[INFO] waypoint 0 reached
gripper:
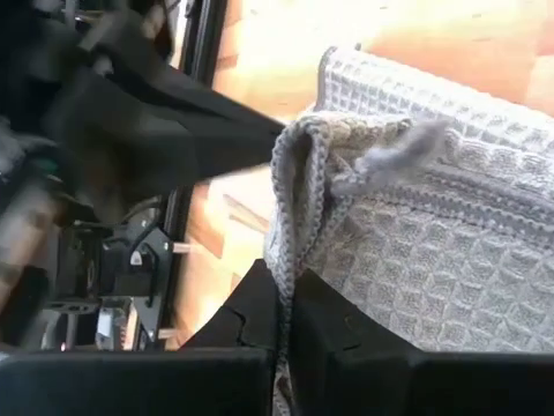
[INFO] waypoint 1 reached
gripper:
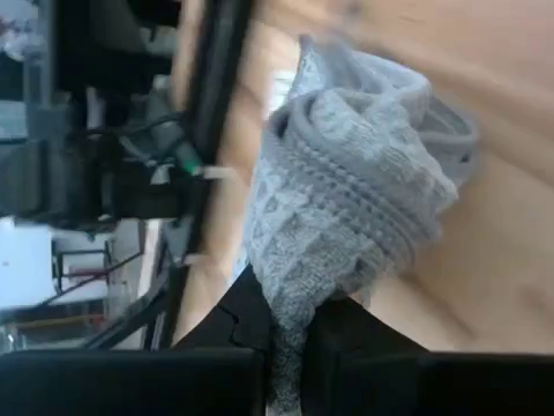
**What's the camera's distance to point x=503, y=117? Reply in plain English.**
The depth is 148 mm.

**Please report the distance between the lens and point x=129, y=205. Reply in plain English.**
Depth: 344 mm.

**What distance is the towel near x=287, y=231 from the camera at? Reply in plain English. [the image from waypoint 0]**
Its depth is about 88 mm.

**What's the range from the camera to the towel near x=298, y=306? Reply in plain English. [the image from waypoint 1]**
77 mm.

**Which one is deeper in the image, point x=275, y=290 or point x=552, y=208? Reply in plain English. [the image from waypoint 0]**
point x=552, y=208

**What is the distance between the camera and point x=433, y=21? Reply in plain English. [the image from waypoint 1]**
It's 173 mm away.

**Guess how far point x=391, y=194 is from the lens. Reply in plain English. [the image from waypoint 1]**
The depth is 85 mm.

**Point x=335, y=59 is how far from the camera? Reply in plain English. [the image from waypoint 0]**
It's about 199 mm away.

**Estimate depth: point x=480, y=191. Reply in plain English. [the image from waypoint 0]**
It's roughly 122 mm from the lens.

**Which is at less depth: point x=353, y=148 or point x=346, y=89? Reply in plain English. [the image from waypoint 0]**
Pretty sure it's point x=353, y=148.

